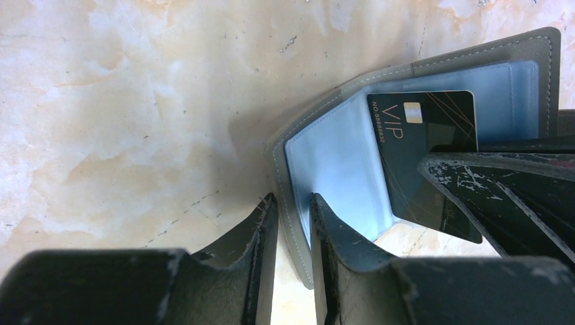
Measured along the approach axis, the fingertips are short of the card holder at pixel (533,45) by 1.5 inches.
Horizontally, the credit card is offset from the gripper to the right.
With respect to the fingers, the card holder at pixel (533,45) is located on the right.
